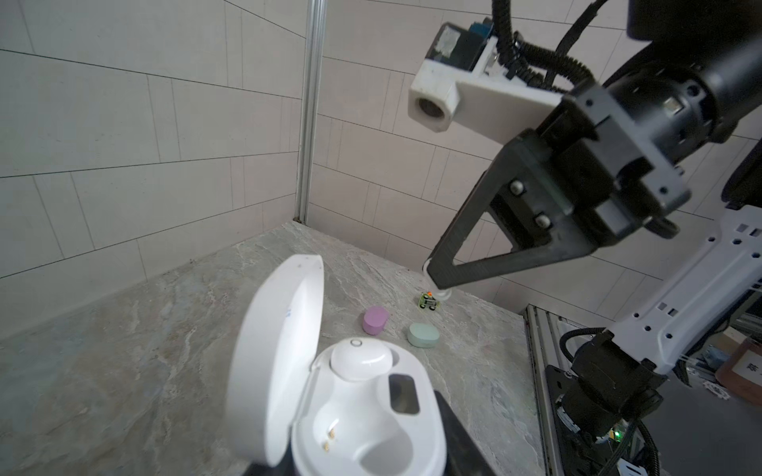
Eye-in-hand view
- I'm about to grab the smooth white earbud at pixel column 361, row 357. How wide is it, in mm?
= 20
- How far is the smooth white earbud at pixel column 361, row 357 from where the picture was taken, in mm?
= 84
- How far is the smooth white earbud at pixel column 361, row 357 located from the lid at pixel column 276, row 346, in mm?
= 29
